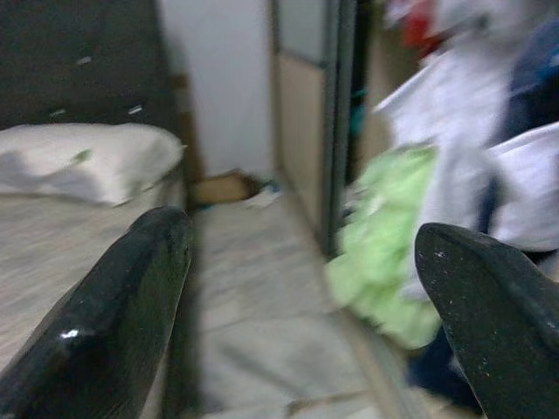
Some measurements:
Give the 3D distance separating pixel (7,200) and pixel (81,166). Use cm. Just about 24.5 centimetres.
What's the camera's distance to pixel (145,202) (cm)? Roughly 96.3 centimetres from the viewpoint.
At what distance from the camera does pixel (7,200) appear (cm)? About 97.0 centimetres.
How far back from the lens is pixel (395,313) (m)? 0.712 metres, roughly.
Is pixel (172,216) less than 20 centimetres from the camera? yep
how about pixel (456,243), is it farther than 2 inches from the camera yep
